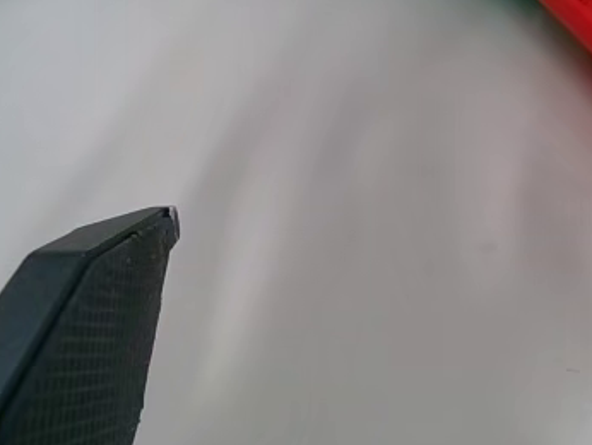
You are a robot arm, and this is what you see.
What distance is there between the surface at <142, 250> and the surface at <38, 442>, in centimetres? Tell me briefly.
~3.2 cm
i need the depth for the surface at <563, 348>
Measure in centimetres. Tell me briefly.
Depth: 15.2 cm.
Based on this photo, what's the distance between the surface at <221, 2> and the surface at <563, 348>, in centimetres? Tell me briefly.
Looks like 15.0 cm.
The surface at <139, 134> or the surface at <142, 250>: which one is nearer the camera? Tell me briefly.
The surface at <142, 250>, I think.
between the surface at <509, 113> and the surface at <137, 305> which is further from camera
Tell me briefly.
Looks like the surface at <509, 113>.
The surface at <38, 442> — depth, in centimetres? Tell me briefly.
The surface at <38, 442> sits about 6.6 cm away.
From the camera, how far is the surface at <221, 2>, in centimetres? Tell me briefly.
Close to 22.2 cm.
